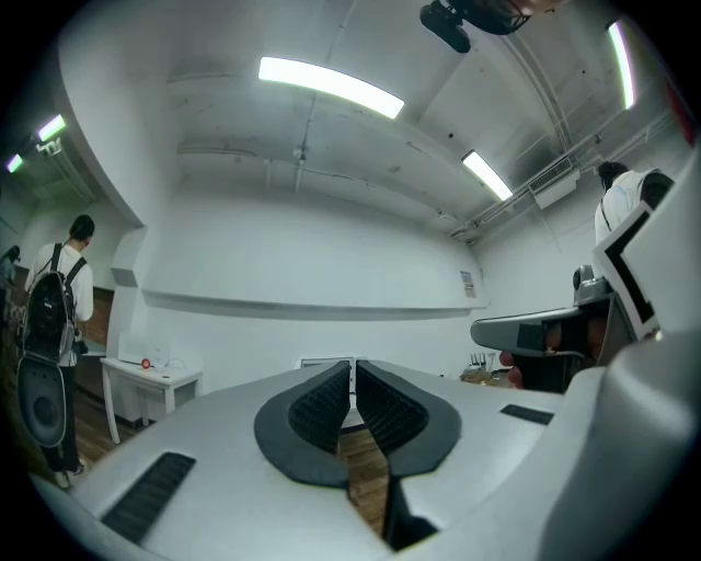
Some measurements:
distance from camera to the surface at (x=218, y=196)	163 cm
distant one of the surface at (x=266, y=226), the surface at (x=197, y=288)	The surface at (x=266, y=226)
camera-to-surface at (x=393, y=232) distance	254 cm
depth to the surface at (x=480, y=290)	308 cm
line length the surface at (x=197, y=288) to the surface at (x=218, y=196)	121 cm
